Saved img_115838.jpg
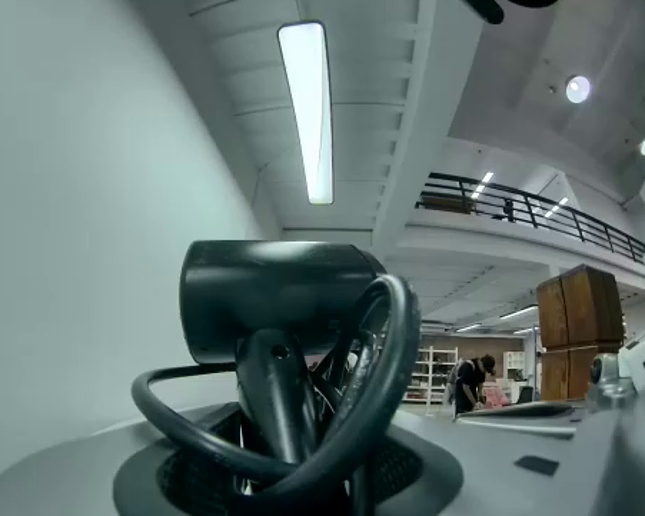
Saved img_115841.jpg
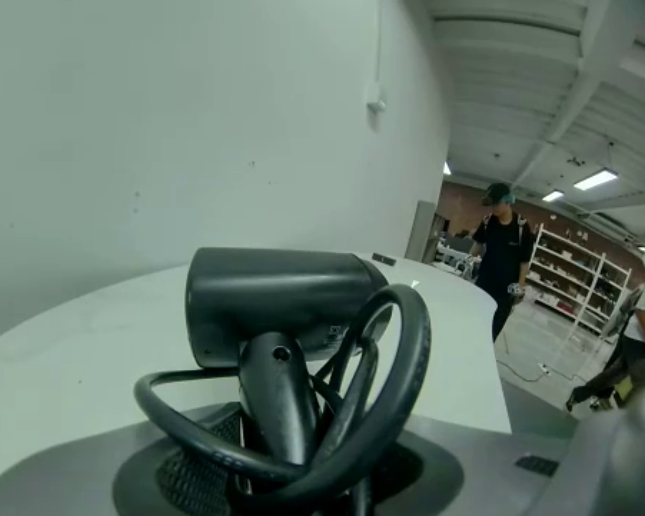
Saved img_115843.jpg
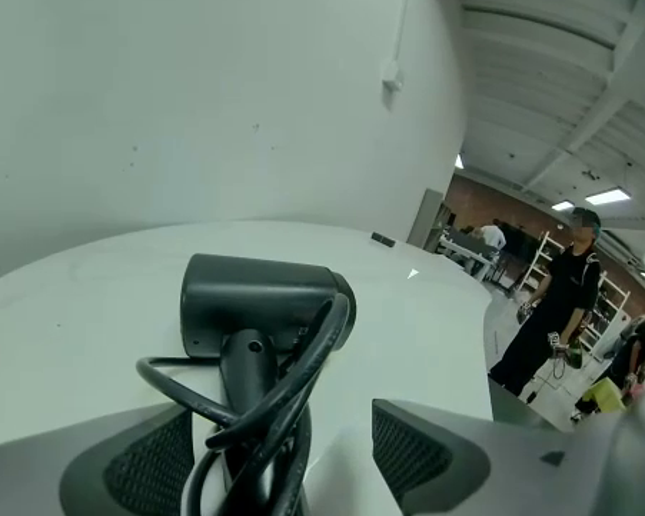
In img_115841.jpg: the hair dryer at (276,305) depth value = 0.1m
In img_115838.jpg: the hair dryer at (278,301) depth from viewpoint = 0.1m
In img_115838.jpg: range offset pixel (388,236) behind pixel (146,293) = 1.7m
